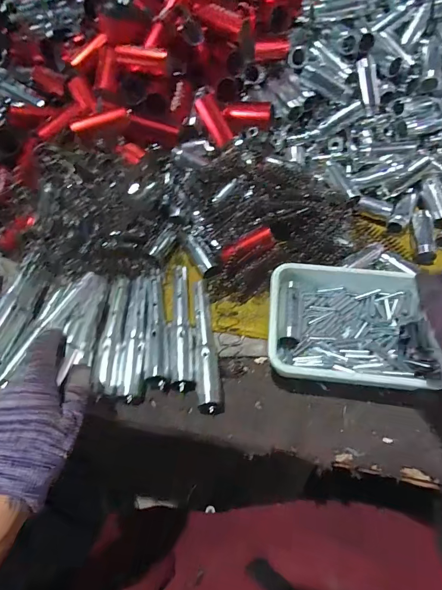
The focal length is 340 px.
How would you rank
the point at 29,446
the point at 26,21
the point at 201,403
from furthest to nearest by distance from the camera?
the point at 26,21, the point at 201,403, the point at 29,446

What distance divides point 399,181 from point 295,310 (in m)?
0.237

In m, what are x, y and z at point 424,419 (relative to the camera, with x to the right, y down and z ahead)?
(0.200, 0.122, 0.337)

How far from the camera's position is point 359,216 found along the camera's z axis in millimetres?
450

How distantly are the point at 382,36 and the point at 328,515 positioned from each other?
0.636 meters

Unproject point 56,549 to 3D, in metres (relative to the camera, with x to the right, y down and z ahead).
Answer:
(-0.315, 0.487, 0.660)

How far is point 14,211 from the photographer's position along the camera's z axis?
0.422m

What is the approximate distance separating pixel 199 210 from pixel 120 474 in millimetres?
627

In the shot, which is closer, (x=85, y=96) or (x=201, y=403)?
(x=201, y=403)

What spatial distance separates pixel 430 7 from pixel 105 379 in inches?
25.29

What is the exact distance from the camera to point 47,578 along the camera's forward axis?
0.640m

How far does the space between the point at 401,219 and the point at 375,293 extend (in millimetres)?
121

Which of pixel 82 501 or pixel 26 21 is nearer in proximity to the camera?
pixel 26 21

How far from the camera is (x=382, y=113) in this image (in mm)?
466

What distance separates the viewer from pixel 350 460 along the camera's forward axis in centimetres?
32.5

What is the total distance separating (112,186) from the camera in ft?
1.471

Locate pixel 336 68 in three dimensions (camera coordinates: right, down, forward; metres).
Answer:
(0.154, -0.302, 0.459)

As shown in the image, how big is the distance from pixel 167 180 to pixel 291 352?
0.267m

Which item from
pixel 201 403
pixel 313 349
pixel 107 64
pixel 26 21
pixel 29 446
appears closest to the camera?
pixel 29 446

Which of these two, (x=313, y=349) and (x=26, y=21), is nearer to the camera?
(x=313, y=349)

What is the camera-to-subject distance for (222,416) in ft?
1.138

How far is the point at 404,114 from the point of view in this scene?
1.509 ft

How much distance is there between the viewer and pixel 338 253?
0.419 m
